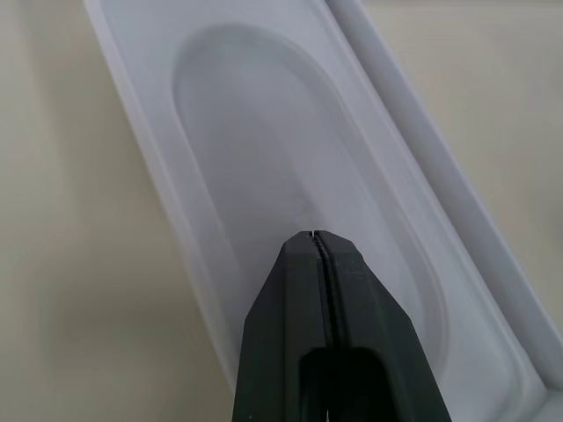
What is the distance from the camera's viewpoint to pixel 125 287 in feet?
0.311

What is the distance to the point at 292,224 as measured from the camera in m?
0.105

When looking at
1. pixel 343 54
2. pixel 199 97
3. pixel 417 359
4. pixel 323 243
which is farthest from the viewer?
pixel 343 54

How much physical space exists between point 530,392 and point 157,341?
0.381 feet

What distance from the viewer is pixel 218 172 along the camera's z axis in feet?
0.334

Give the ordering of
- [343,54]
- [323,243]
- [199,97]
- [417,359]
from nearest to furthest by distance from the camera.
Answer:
[417,359], [323,243], [199,97], [343,54]

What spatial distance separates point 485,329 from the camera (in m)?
0.111

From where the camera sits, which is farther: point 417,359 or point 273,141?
point 273,141

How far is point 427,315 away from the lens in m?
0.108

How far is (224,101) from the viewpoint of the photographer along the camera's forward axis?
0.112 metres

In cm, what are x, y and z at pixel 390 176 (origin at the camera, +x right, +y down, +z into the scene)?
(3.9, -1.3, 12.3)

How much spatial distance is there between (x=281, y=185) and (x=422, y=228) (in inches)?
2.03

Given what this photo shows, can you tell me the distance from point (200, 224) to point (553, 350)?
0.121 m

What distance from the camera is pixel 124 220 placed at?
0.323 ft

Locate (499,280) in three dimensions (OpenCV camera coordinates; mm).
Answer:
(75, 23, 118)

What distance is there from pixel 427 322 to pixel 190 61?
113 mm

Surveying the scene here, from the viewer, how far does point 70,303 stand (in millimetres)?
92

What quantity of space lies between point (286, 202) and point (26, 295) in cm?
7.5

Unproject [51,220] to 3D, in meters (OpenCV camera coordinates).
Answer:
(-0.066, 0.002, 0.098)

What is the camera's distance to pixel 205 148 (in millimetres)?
103

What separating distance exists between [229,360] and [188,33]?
102mm

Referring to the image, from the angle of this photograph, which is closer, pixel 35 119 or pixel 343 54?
pixel 35 119

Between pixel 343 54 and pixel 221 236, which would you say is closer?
pixel 221 236
